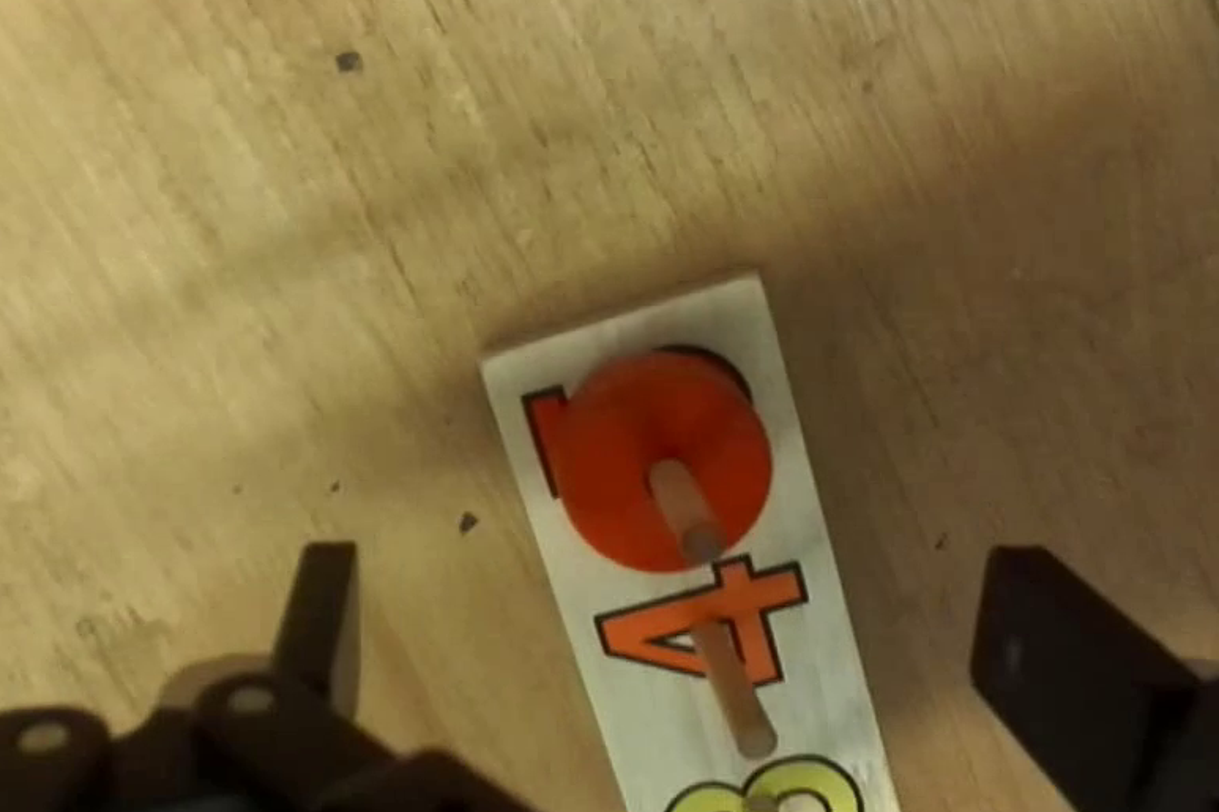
- Is the wooden board at 683,771 wider than what fits between fingers that open to 30 mm?
1) Yes 2) No
- 1
- Moving the wooden board at 683,771 toward the orange round block at 656,409: up or down, as seen in the picture?
1) down 2) up
- 2
